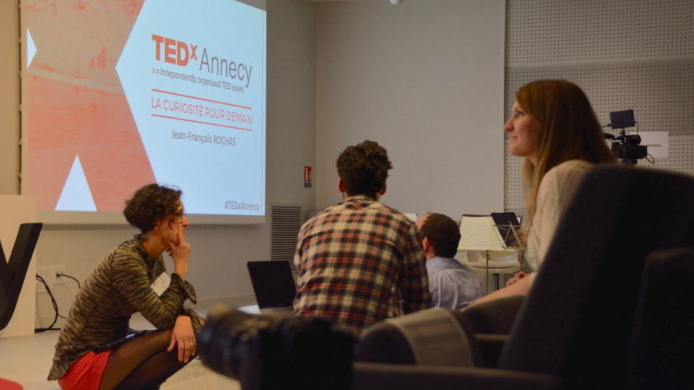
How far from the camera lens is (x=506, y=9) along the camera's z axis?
22.8ft

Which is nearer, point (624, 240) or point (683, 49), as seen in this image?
point (624, 240)

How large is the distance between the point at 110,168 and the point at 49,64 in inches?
33.2

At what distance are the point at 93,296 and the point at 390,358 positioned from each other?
63.8 inches

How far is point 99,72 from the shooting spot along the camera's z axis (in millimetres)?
5094

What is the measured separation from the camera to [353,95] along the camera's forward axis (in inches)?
291

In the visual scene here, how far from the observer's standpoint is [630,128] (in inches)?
259

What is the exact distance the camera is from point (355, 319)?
1965 mm

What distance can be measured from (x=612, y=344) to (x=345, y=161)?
122cm

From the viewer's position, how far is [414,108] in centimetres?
721

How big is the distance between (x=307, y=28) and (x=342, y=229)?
222 inches

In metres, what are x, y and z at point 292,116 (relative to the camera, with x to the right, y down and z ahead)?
(-0.56, -0.80, 7.14)

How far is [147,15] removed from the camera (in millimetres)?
5514

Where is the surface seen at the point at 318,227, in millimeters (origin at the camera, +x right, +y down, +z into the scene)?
(-84, 97, 2071)

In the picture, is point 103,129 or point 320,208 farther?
point 320,208

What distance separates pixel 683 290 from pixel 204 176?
17.0ft

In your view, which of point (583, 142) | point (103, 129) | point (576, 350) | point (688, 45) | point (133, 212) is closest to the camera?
point (576, 350)

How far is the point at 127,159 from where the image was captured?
17.3ft

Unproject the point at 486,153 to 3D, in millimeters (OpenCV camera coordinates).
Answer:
(1383, -409, 6930)

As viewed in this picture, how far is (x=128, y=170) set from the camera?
5284mm

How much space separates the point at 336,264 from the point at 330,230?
10 centimetres

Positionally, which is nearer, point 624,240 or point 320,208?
point 624,240

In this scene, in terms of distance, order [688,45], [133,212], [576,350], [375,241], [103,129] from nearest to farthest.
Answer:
[576,350], [375,241], [133,212], [103,129], [688,45]
